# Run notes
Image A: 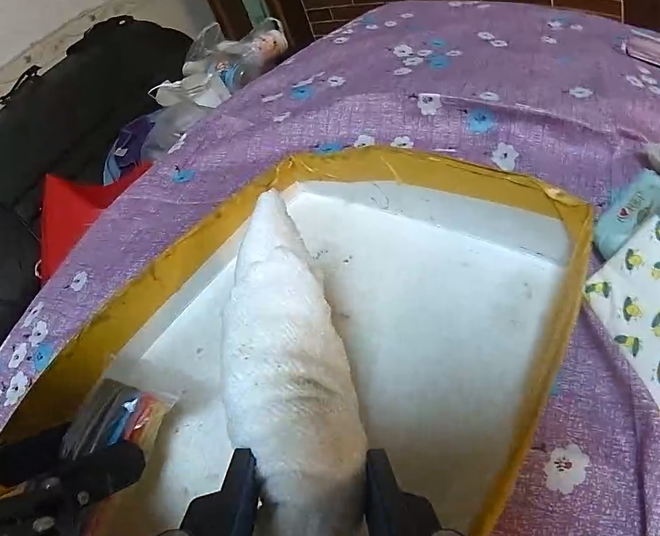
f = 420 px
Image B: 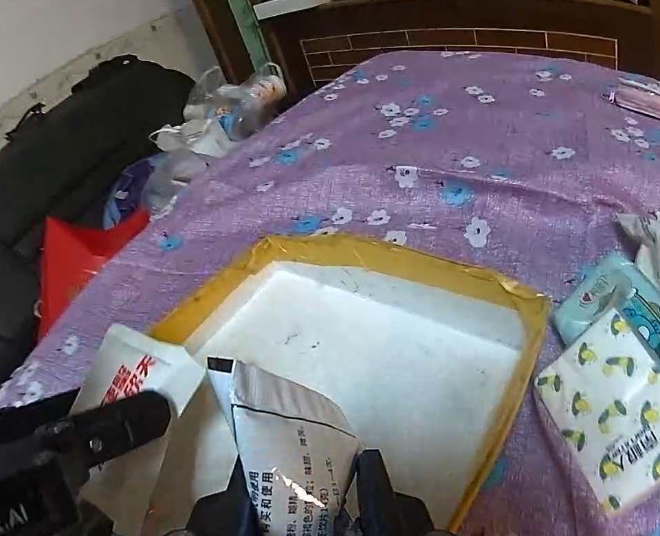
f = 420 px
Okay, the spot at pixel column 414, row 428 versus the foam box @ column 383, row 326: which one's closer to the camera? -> The spot at pixel column 414, row 428.
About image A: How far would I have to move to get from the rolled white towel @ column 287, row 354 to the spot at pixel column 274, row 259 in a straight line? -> 3.6 cm.
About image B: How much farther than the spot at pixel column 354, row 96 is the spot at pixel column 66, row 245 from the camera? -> 19.2 cm.
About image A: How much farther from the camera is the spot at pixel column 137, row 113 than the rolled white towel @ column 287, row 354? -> 100.2 cm.
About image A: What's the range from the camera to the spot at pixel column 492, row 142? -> 27.5 cm.
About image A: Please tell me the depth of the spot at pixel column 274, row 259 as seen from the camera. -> 14.4 cm.
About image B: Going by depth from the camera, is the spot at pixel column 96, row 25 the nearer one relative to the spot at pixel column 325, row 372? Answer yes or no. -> No.
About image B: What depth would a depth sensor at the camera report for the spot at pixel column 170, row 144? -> 106.0 cm.
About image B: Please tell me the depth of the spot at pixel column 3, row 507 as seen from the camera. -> 5.8 cm.
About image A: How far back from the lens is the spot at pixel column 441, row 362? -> 17.3 cm.
